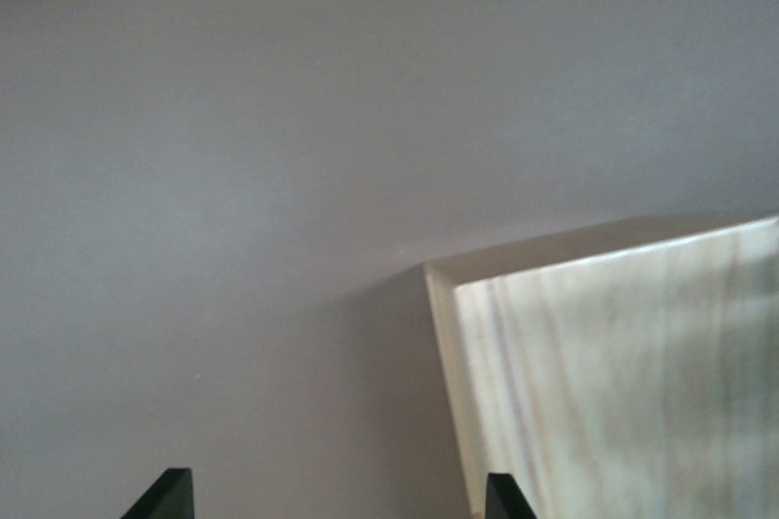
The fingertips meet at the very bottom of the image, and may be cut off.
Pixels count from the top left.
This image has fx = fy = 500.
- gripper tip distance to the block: 32 centimetres.
